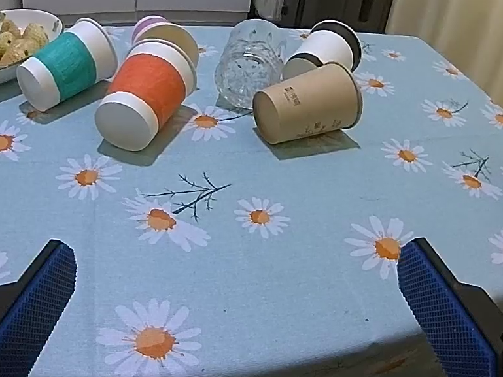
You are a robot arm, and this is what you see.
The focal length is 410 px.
Query: How wide is the brown paper cup @ (x=319, y=100), so I know how far to open the claw?
Result: 5.8 centimeters or so.
Query: How wide is the orange-banded cup @ (x=156, y=76), so I know how far to open the claw?
Result: 6.2 centimeters or so.
Query: In the real world, how long is the brown paper cup @ (x=319, y=100)?
Result: Best guess, 10.3 centimeters.
Query: Report the point-to-point distance between the brown paper cup @ (x=319, y=100) and the orange-banded cup @ (x=156, y=76).
Result: I get 14.8 centimeters.
